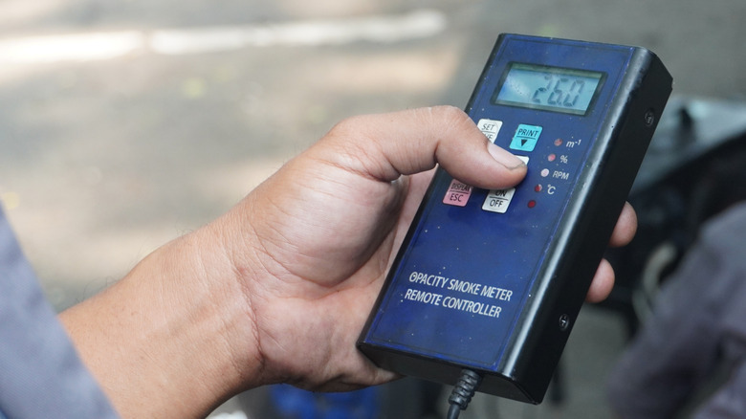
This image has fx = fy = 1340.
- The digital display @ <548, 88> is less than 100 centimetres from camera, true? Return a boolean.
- True
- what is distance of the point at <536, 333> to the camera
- The camera is 47.5 centimetres from the point at <536, 333>.
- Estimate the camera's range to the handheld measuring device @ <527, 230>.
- Around 49.2 centimetres.
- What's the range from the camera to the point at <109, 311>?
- The camera is 53.9 centimetres from the point at <109, 311>.
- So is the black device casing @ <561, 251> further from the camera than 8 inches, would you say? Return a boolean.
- True
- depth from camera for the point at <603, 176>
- Roughly 49.3 centimetres.
